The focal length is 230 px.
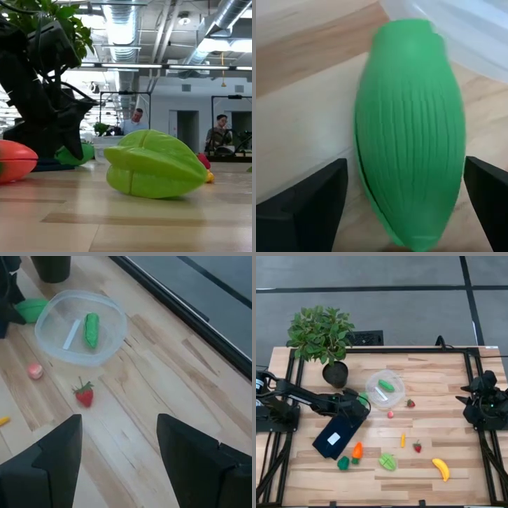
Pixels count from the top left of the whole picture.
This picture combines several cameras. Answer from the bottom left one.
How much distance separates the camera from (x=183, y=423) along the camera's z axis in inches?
3.72

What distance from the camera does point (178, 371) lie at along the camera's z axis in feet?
1.551

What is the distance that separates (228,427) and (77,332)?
34.7cm

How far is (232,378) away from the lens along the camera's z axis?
479mm

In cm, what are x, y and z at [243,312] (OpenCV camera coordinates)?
(94.2, -56.6, 196.8)

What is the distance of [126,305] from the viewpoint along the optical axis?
1.811ft

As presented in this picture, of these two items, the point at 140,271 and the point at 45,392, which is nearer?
the point at 45,392

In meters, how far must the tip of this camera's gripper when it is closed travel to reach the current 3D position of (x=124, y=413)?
0.306

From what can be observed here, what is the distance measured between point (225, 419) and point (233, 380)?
91 mm

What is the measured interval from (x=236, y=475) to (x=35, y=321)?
1.707ft

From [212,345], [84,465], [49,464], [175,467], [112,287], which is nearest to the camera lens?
[49,464]

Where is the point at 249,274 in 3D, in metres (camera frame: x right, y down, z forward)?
(1.117, -0.982, 2.219)

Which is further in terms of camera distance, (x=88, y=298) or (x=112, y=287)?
(x=112, y=287)

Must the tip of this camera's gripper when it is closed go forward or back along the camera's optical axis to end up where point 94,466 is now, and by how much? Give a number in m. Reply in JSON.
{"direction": "forward", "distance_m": 0.252}

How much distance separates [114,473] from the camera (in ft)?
1.182

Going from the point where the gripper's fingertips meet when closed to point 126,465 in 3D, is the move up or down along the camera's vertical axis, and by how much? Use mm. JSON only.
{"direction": "down", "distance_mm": 116}

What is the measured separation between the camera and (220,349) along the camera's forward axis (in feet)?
1.656

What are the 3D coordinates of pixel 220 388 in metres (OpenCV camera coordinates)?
(0.180, 0.013, 0.464)

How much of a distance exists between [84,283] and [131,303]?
0.442 feet

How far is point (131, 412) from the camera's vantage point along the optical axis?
416mm

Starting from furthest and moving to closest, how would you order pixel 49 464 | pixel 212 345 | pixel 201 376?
1. pixel 212 345
2. pixel 201 376
3. pixel 49 464

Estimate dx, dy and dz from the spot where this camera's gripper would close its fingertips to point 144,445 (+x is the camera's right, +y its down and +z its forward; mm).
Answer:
(33, 89, 279)

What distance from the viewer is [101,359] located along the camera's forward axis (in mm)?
418

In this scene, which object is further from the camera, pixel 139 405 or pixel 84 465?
pixel 139 405

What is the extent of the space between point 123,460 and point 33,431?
0.159 metres

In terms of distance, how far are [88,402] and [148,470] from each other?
0.150m

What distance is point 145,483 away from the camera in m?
0.359
